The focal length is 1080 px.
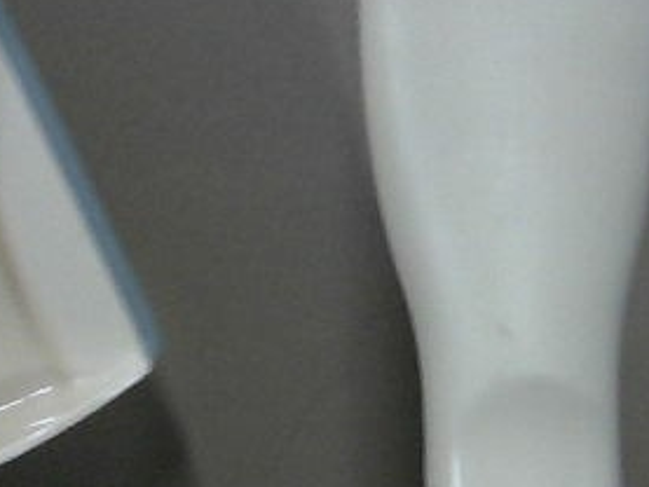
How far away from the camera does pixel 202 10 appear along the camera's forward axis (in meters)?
0.336

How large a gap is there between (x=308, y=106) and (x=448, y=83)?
0.546ft

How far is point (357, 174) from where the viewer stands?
33.2 centimetres

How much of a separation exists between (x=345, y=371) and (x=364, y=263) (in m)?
0.034

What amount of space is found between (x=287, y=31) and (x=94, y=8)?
6.1cm

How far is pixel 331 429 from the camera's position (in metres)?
0.339

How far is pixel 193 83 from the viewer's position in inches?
13.30

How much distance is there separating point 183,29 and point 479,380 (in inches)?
8.05

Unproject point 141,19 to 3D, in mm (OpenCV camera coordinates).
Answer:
(-56, -69, 339)

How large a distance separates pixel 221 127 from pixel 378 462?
114mm

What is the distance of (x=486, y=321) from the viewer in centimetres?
16.5

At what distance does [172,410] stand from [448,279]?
197 millimetres

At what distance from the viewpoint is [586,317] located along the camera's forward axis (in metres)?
0.166

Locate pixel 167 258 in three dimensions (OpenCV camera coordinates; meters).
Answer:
(-0.049, 0.005, 0.343)

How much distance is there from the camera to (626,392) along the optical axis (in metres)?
0.322

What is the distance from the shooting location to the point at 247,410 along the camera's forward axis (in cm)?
34.3

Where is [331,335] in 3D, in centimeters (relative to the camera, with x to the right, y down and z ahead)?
(0.2, 2.9, 33.6)

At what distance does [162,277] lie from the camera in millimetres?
344
